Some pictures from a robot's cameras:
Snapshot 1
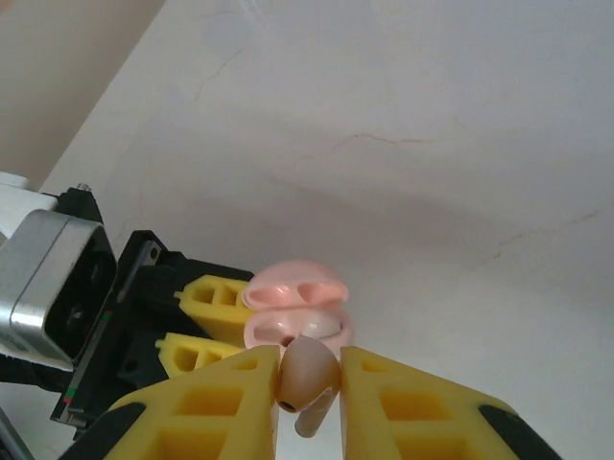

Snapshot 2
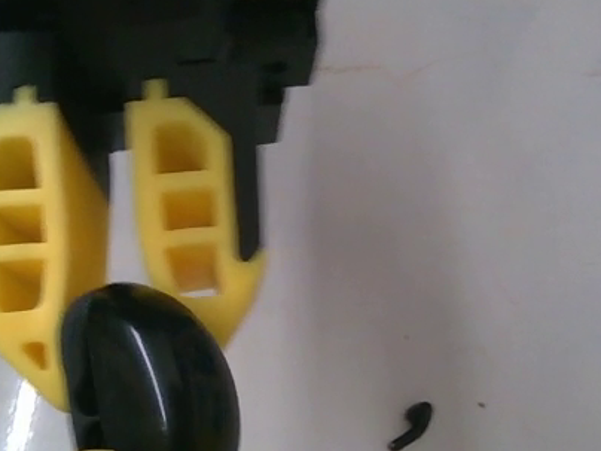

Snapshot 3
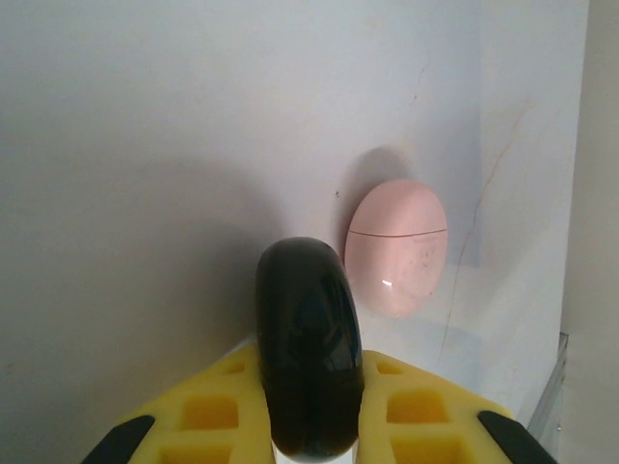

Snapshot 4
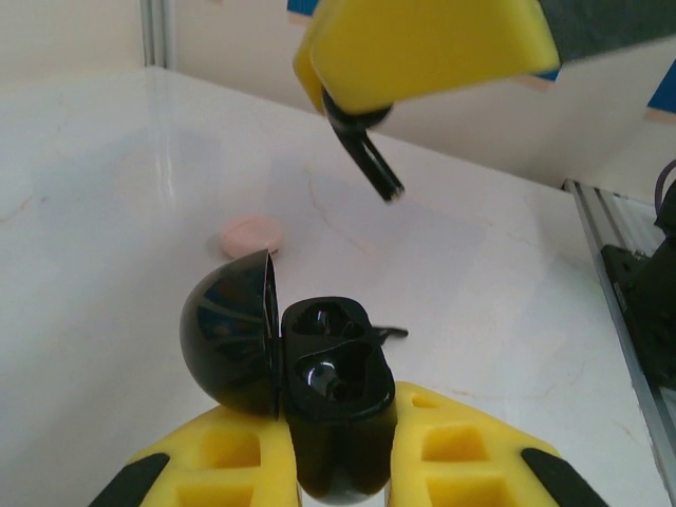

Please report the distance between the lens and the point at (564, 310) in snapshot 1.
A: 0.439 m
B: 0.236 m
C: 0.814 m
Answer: B
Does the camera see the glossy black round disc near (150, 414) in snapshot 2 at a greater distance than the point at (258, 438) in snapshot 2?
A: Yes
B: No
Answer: B
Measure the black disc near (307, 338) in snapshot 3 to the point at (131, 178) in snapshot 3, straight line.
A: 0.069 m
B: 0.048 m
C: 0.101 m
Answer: B
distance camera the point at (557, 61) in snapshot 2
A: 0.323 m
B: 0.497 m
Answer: B
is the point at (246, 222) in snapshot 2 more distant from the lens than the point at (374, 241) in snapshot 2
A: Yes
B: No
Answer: B
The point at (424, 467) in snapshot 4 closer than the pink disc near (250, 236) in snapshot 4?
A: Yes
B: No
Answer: A
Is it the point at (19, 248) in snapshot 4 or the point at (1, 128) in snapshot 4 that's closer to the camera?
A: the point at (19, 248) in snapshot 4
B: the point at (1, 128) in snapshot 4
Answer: A
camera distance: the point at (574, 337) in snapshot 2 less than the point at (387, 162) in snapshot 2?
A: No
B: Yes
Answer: B
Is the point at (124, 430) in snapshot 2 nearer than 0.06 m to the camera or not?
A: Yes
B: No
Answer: B
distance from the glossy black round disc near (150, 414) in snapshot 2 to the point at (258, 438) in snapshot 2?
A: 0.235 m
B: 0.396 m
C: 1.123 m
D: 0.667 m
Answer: A
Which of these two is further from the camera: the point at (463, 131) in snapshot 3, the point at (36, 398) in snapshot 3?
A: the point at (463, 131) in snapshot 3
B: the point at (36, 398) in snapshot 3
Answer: A
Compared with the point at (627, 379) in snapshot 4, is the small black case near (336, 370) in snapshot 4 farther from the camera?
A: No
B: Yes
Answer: A
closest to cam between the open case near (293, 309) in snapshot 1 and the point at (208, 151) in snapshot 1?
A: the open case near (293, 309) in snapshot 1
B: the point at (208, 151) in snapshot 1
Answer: A
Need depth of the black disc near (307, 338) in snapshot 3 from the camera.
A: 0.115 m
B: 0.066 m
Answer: B
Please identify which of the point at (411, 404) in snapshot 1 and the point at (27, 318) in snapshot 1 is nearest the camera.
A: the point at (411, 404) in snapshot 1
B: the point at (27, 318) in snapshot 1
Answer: A
